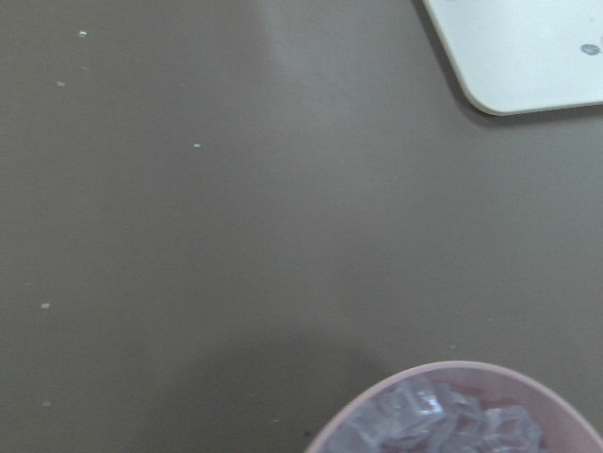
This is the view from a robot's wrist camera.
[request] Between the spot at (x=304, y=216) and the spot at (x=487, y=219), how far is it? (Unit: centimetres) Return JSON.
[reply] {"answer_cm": 16.6}
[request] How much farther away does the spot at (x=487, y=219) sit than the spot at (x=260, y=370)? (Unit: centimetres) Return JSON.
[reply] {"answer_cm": 8.8}
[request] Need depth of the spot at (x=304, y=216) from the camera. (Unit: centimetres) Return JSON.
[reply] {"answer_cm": 35.0}
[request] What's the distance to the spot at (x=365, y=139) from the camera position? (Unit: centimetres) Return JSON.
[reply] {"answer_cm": 39.2}
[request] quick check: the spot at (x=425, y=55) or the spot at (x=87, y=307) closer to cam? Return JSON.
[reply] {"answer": "spot at (x=87, y=307)"}
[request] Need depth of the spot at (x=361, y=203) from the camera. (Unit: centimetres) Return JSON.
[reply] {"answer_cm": 36.6}
